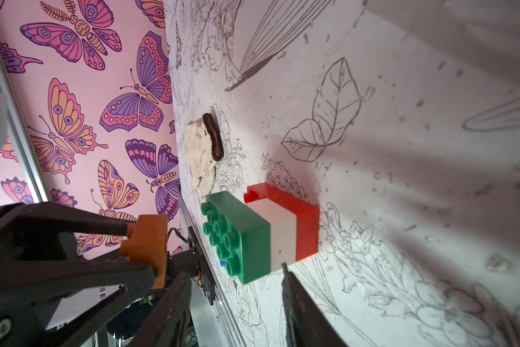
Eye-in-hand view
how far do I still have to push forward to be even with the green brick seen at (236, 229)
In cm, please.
Roughly 2 cm
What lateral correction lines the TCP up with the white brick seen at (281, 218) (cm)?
3 cm right
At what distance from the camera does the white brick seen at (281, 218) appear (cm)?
Roughly 12 cm
